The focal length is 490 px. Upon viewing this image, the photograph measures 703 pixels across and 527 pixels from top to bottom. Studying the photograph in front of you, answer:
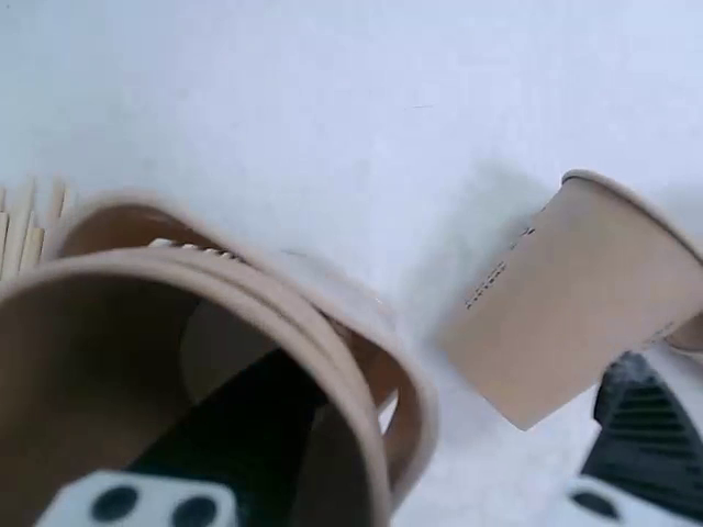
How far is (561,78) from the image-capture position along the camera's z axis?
23.1cm

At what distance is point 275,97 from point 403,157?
0.225 ft

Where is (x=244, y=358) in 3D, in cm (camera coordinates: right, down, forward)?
(-5.0, 4.0, 21.2)

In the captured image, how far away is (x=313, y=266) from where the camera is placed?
0.235m

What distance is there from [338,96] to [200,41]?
73mm

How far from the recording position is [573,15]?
9.04 inches

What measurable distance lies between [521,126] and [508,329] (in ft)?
0.347

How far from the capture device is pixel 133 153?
24.3cm

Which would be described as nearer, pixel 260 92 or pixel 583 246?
pixel 583 246

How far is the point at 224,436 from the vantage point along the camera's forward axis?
91 mm

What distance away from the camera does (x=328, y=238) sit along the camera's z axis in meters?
0.239

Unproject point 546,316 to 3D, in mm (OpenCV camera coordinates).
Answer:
(64, 18, 172)

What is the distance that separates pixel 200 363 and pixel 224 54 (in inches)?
5.82

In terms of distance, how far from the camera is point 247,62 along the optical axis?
9.48 inches

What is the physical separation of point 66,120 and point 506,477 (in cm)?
27.5

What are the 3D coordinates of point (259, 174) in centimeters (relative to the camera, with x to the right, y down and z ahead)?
(-4.9, -4.3, 23.9)

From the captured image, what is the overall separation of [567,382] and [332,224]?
0.123m

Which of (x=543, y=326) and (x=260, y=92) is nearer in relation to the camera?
(x=543, y=326)

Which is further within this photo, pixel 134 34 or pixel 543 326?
pixel 134 34

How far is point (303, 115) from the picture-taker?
0.784ft

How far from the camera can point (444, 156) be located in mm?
236
